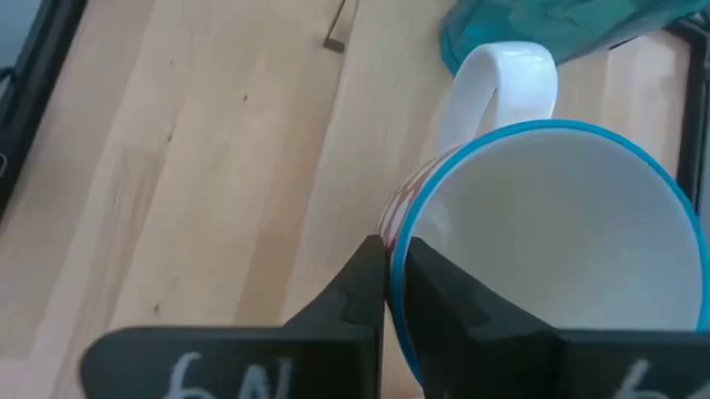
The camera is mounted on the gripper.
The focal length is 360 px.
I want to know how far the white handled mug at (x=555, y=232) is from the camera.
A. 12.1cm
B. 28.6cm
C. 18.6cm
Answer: A
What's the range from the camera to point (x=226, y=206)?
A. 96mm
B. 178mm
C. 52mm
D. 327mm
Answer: D
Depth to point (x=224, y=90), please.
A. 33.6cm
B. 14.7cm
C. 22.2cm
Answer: A
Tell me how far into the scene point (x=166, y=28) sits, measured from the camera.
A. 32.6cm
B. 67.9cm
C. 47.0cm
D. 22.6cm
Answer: A
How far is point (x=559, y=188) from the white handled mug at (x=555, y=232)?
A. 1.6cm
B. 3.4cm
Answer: A
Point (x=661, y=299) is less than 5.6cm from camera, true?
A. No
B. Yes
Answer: A
